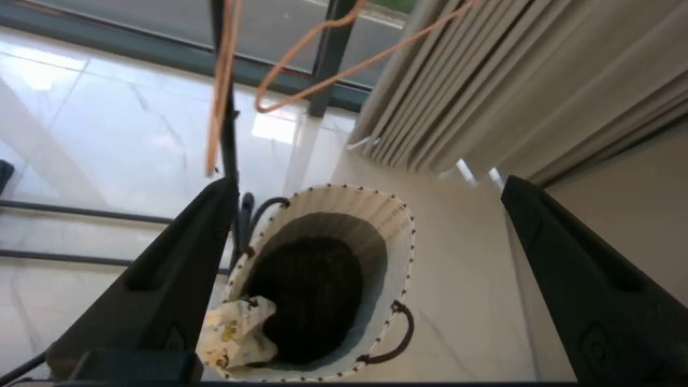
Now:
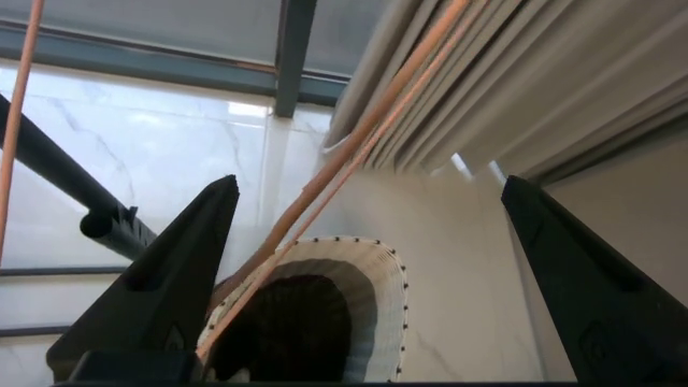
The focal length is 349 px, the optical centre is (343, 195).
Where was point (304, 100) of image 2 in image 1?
[334, 104]
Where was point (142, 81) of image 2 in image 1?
[201, 77]
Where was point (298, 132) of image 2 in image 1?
[326, 130]
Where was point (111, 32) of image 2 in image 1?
[183, 36]
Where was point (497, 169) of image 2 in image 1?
[497, 176]
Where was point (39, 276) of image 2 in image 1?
[103, 221]
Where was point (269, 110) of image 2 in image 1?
[303, 109]
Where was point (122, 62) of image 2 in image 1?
[188, 60]
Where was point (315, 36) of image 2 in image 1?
[348, 50]
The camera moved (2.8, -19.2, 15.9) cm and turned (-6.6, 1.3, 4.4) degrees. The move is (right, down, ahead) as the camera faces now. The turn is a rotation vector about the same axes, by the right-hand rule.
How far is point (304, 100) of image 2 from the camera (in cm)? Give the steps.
In image 1: (334, 104)
Lens distortion: small
Without the rotation = (334, 104) rotated by (6.6, -1.3, -4.4) degrees = (317, 61)
Disparity in y = 61 - 100 = -39 px
Pixels from centre = 61 - 195 = -134 px
Depth = (focal length × move down - pixels from centre × move ahead) / disparity = (349 × (-19.2) - (-134) × 15.9) / (-39) = (-6700.8 - (-2130.6)) / (-39) = -4570.2 / (-39) = 117.2 cm
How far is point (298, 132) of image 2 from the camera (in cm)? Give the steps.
In image 1: (326, 130)
Lens distortion: small
Without the rotation = (326, 130) rotated by (6.6, -1.3, -4.4) degrees = (311, 89)
Disparity in y = 89 - 132 = -43 px
Pixels from centre = 89 - 195 = -106 px
Depth = (focal length × move down - pixels from centre × move ahead) / disparity = (349 × (-19.2) - (-106) × 15.9) / (-43) = (-6700.8 - (-1685.4)) / (-43) = -5015.4 / (-43) = 116.6 cm
